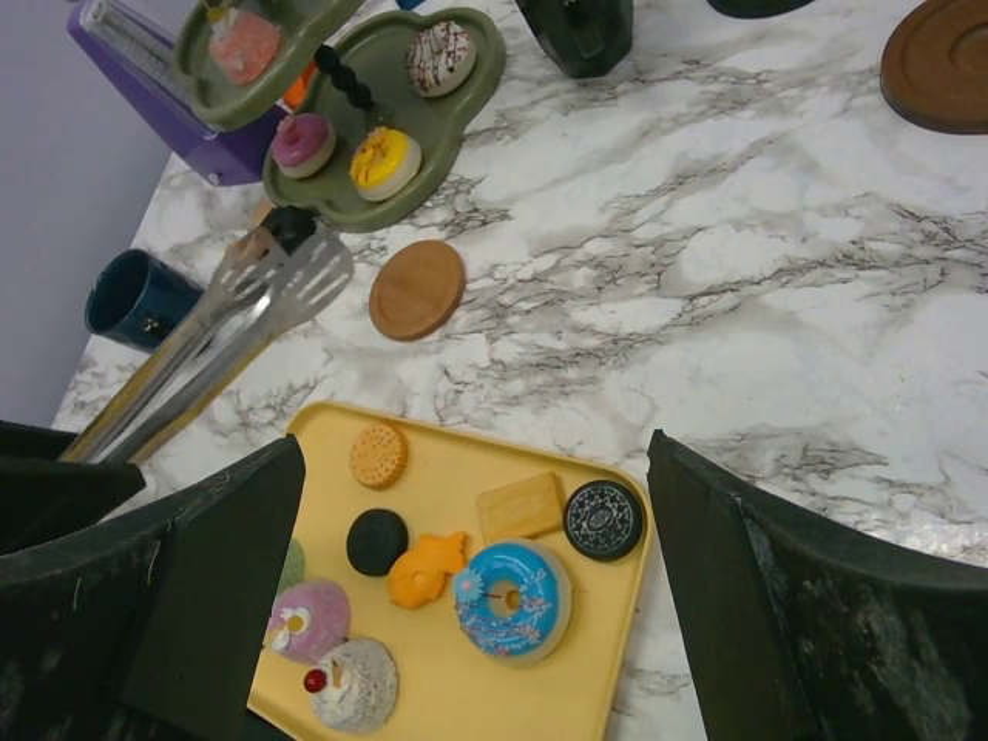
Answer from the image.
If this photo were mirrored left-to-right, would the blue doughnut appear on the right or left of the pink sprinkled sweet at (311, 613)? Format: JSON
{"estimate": "left"}

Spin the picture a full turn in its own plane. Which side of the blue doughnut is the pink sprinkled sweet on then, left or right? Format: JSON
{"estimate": "left"}

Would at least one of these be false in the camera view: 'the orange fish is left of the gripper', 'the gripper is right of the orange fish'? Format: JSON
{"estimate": "no"}

